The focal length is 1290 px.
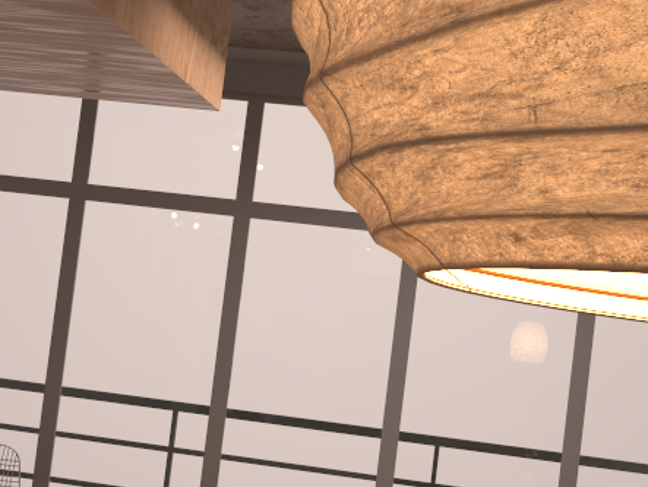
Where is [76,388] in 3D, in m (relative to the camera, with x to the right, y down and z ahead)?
(-1.48, 0.87, 7.67)

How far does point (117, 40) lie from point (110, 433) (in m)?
3.89

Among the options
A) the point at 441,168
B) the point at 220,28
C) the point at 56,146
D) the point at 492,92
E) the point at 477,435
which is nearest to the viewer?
the point at 492,92

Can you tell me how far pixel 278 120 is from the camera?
7633 millimetres

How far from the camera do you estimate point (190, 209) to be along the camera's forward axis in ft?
25.1

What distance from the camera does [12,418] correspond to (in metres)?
7.71

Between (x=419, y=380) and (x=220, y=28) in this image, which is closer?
(x=220, y=28)

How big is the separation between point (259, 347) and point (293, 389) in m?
0.32

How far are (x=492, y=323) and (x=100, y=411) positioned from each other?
2368 mm

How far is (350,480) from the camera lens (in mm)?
7378

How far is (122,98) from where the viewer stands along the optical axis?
5329 millimetres

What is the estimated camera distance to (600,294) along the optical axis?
20.7 inches

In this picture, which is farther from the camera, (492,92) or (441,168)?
(441,168)

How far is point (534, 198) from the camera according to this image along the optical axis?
0.92 feet

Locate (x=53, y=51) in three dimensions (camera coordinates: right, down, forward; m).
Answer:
(-0.95, -0.67, 4.53)

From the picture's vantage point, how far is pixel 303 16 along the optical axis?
1.19 ft

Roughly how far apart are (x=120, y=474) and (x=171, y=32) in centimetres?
374

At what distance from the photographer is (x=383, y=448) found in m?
7.36

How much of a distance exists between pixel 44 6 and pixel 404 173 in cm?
371

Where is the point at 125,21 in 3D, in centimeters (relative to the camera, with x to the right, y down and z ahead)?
(-62, -69, 405)

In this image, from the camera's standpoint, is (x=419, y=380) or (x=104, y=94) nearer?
(x=104, y=94)

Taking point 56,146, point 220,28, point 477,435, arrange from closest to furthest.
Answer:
point 220,28, point 477,435, point 56,146

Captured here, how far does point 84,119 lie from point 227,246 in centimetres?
118
